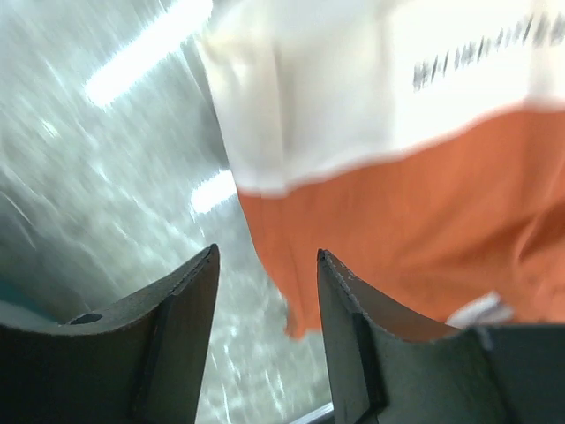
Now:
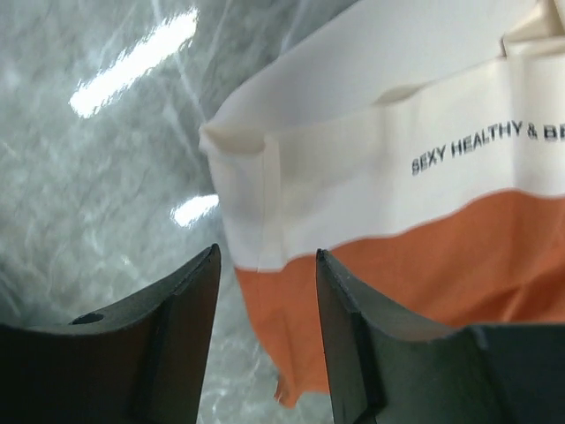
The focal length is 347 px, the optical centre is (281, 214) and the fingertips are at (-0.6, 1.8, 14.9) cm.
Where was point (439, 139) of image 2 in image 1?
[441, 43]
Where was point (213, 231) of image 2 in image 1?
[215, 155]
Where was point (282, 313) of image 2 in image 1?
[287, 243]
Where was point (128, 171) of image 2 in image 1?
[132, 95]
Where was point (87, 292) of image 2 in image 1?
[97, 224]
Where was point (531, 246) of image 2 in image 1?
[544, 170]
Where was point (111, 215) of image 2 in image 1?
[117, 142]
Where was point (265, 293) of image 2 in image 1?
[270, 222]
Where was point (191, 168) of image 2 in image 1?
[191, 90]
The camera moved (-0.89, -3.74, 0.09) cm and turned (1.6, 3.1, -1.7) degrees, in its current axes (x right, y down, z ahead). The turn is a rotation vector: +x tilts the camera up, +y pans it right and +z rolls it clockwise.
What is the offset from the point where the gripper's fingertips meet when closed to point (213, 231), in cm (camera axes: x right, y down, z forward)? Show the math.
Match in image 1: (215, 155)
Lens distortion: small
With the camera's turn undone = (215, 155) rotated by (-1.6, -3.1, 1.7) degrees = (197, 162)
Shift in y = 162 - 231 = -69 px
Pixels from centre = 162 - 214 = -52 px
Depth = (focal length * move down - pixels from centre * move ahead) / shift = (347 * (-3.74) - (-52) * 0.09) / (-69) = (-1297.78 - (-4.68)) / (-69) = -1293.1 / (-69) = 18.7 cm
Right of the camera = (x - centre x) * depth / focal length = (213 - 281) * 18.7 / 347 = -3.7 cm
Down from the camera = (y - centre y) * depth / focal length = (231 - 214) * 18.7 / 347 = 0.9 cm
From the fingertips = (right, down, depth) - fingertips = (-3.7, 0.9, 18.7) - (-0.6, 1.8, 14.9) = (-3.1, -0.9, 3.8) cm
If I closed now, would that point be between the fingertips? no
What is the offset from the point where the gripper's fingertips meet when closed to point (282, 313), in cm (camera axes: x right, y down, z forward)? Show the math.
Match in image 1: (287, 243)
Lens distortion: small
With the camera's turn undone = (287, 243) rotated by (-1.6, -3.1, 1.7) degrees = (267, 253)
Shift in y = 253 - 313 = -60 px
Pixels from centre = 253 - 214 = 39 px
Depth = (focal length * move down - pixels from centre * move ahead) / shift = (347 * (-3.74) - 39 * 0.09) / (-60) = (-1297.78 - 3.51) / (-60) = -1301.29 / (-60) = 21.7 cm
Right of the camera = (x - centre x) * depth / focal length = (282 - 281) * 21.7 / 347 = 0.1 cm
Down from the camera = (y - centre y) * depth / focal length = (313 - 214) * 21.7 / 347 = 6.2 cm
From the fingertips = (right, down, depth) - fingertips = (0.1, 6.2, 21.7) - (-0.6, 1.8, 14.9) = (0.7, 4.4, 6.8) cm
If I closed now, would that point be between the fingertips? no
